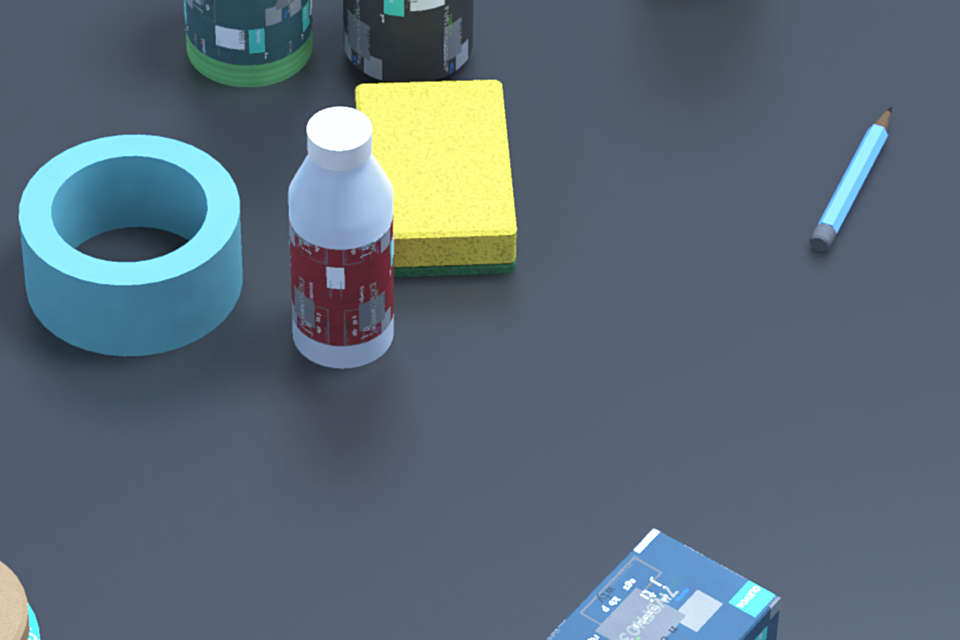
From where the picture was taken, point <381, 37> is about 6 ft away.
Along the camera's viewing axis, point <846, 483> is 6 ft out.
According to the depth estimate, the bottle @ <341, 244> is 6 ft from the camera.
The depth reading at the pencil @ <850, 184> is 6 ft.
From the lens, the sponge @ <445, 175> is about 6 ft away.
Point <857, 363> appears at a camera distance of 6 ft.
